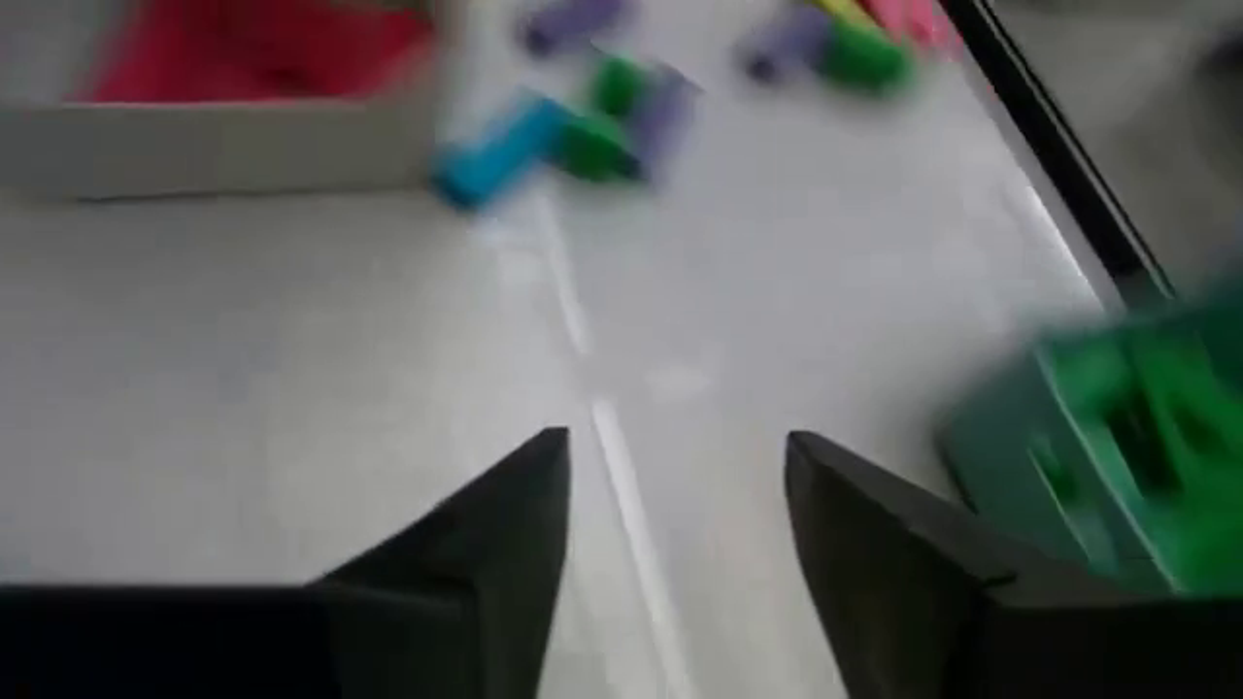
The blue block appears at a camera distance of 30 centimetres.
